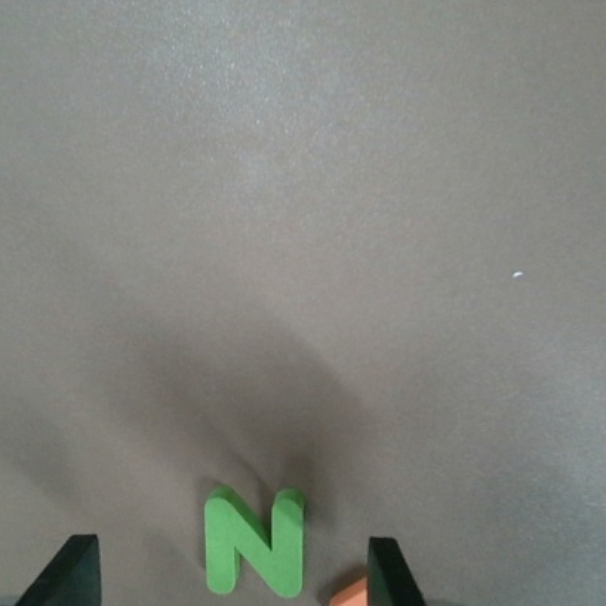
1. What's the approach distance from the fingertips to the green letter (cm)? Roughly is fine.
About 1 cm.
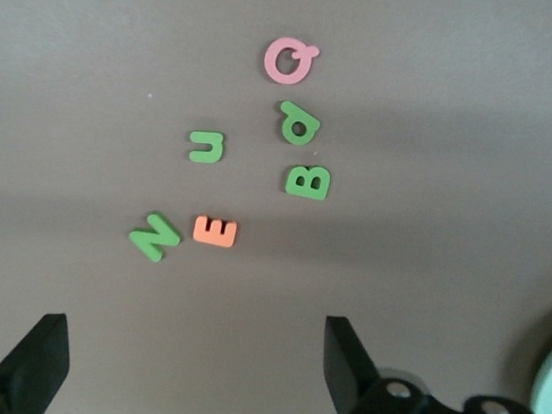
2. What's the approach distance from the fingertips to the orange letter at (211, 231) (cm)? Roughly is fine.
About 18 cm.
